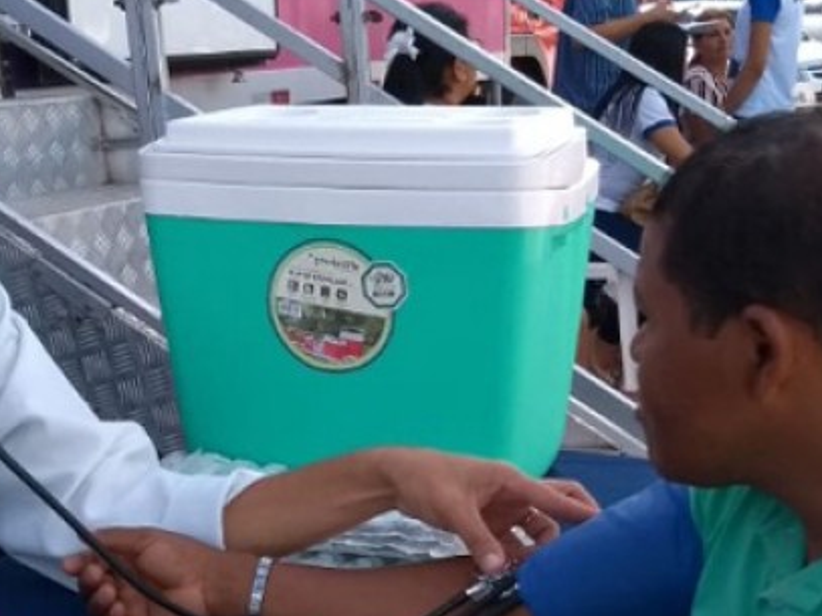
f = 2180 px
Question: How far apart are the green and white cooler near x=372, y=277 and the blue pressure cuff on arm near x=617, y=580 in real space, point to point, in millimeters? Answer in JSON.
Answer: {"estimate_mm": 440}

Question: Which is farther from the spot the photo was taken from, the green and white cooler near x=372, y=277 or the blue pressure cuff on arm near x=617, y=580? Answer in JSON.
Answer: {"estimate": "green and white cooler"}

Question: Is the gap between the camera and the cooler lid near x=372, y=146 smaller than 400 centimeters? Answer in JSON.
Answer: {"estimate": true}

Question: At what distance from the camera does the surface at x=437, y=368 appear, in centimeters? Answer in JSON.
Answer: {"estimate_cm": 190.3}

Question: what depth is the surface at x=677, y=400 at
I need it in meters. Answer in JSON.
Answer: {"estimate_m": 1.304}

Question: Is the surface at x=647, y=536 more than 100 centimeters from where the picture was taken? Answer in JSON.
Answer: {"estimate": true}

